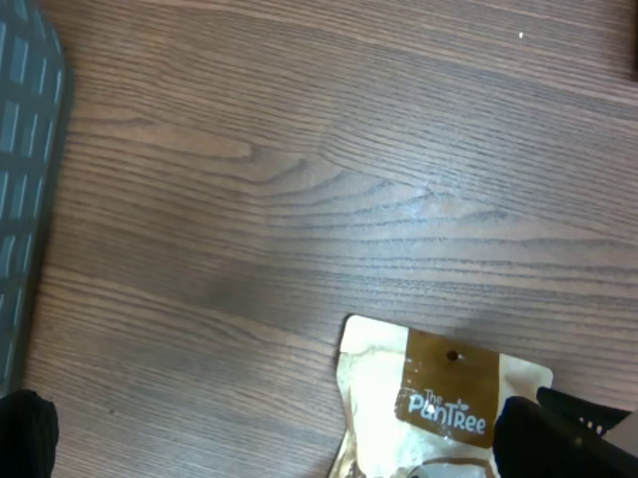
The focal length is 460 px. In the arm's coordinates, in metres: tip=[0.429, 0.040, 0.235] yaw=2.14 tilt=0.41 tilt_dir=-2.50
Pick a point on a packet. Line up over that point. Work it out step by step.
Packet: pixel (426, 383)
Where the gripper would land: (277, 286)
Error right in the picture ≈ 0.108 m
Error up in the picture ≈ -0.067 m
Picture right, in the arm's axes = (cos(yaw), sin(yaw)) = (cos(2.14), sin(2.14)) = (-0.539, 0.842)
Picture up, in the arm's axes = (-sin(yaw), cos(yaw)) = (-0.842, -0.539)
Move = error right × picture right + error up × picture up = 0.108 × (-0.539, 0.842) + (-0.067) × (-0.842, -0.539) = (-0.002, 0.127) m
Goal = tip + move = (0.429, 0.040) + (-0.002, 0.127) = (0.427, 0.167) m
Distance to move = √((-0.002)² + 0.127²) = 0.127 m
Lined up to begin with (within 0.02 m)? 0.127 ≥ 0.02, so no
